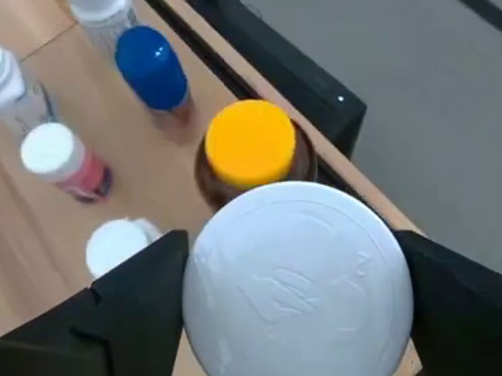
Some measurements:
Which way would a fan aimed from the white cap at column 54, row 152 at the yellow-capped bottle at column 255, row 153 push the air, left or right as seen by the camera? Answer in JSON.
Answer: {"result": "right"}
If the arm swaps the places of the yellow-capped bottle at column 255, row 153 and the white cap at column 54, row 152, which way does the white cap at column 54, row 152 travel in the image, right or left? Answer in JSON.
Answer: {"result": "right"}
